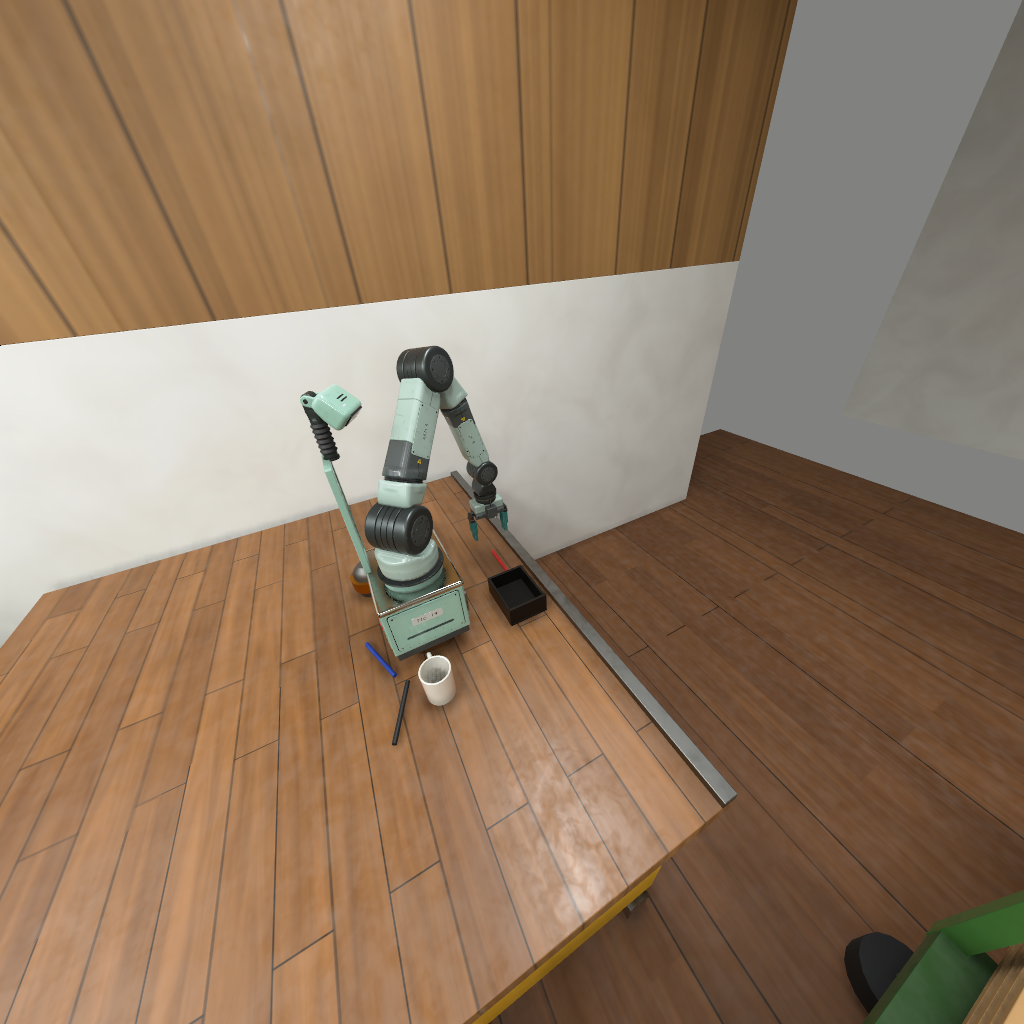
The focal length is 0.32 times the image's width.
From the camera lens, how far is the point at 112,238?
41.58 inches

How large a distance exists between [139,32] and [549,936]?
83.91 inches

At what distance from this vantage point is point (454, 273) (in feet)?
4.877

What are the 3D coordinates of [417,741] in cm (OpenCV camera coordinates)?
(-21.2, 51.4, 82.8)

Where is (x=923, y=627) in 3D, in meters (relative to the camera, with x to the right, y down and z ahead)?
(2.095, 0.588, 1.883)

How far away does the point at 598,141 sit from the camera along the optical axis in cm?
149.5

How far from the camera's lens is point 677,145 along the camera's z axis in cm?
164.3

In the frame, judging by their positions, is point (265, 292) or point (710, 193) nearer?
point (265, 292)

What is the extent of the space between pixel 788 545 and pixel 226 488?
315.2cm

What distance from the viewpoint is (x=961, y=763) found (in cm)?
139.9

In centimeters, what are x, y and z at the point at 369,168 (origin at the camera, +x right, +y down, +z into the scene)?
(-47.3, -114.1, 122.8)

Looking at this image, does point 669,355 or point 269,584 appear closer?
point 269,584

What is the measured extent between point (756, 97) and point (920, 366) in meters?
3.277

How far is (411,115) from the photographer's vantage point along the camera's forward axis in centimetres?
121.4

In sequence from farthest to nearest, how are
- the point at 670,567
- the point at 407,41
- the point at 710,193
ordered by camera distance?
the point at 670,567 > the point at 710,193 > the point at 407,41

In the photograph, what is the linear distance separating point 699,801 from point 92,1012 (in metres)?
1.007

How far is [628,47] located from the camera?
139.2cm

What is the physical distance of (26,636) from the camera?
3.858ft

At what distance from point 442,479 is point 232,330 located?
95.7cm

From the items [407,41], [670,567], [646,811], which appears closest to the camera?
[646,811]

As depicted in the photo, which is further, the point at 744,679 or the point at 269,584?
the point at 744,679

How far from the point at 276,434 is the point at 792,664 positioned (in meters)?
2.524

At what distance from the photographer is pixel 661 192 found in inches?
67.38
